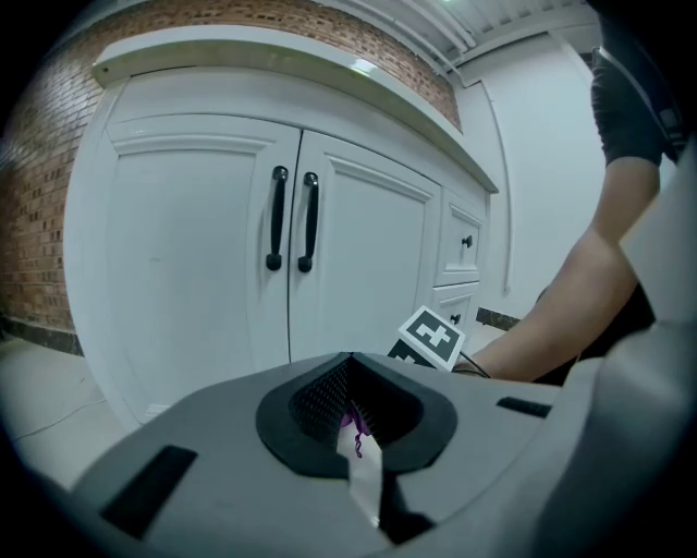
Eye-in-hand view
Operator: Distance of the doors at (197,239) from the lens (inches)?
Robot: Around 5.5 in
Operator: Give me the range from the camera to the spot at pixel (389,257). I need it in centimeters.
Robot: Around 26.5 cm
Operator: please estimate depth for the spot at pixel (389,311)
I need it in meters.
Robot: Around 0.286 m
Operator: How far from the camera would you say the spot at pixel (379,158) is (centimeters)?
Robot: Around 22.2 cm
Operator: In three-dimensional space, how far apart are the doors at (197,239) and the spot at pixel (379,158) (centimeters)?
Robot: Around 26.8 cm
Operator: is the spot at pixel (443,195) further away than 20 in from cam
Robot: Nope
